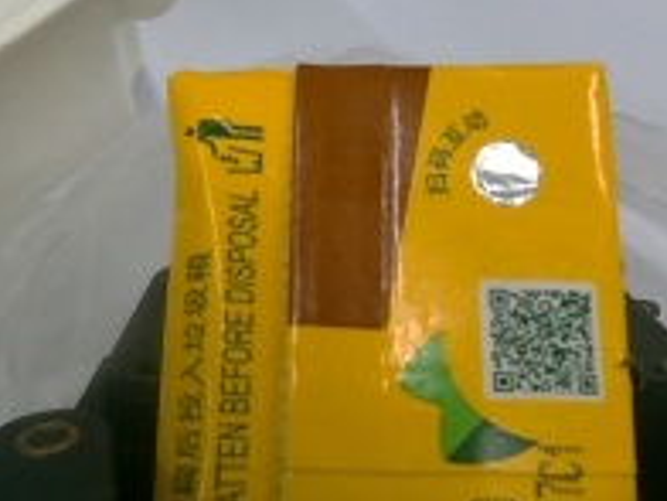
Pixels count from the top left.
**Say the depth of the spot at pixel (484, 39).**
The estimated depth of the spot at pixel (484, 39) from the camera is 0.249 meters.

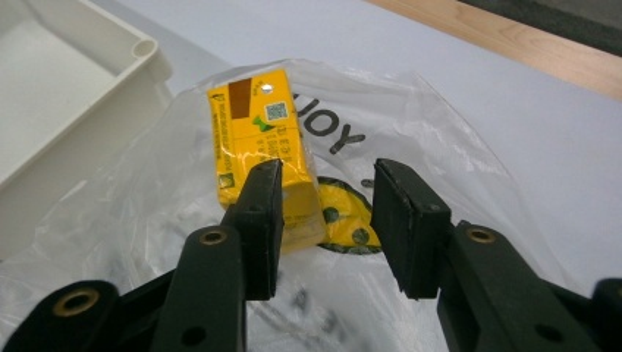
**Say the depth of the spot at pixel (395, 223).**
The estimated depth of the spot at pixel (395, 223) from the camera is 0.085 meters.

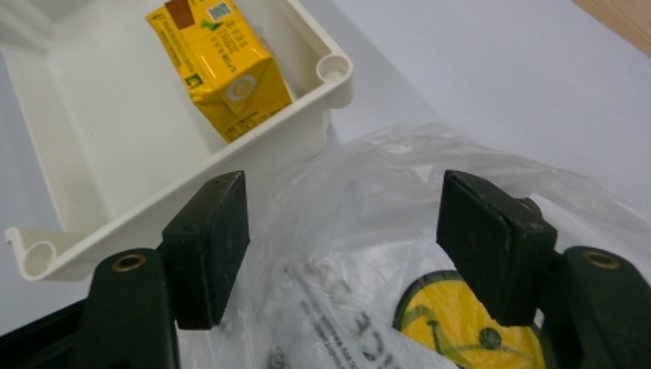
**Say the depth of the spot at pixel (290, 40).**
The estimated depth of the spot at pixel (290, 40) from the camera is 0.224 meters.

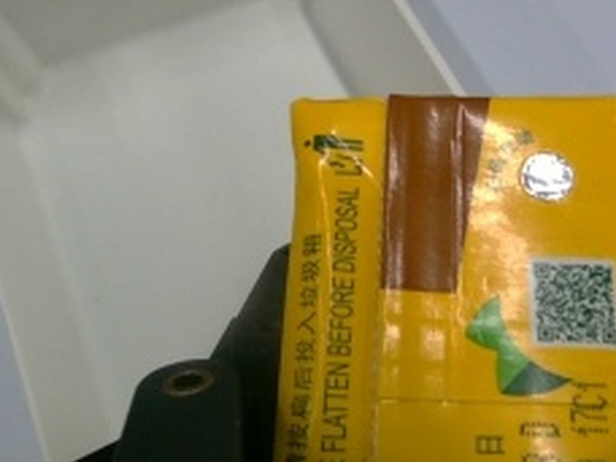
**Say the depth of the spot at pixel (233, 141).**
The estimated depth of the spot at pixel (233, 141) from the camera is 0.330 meters.

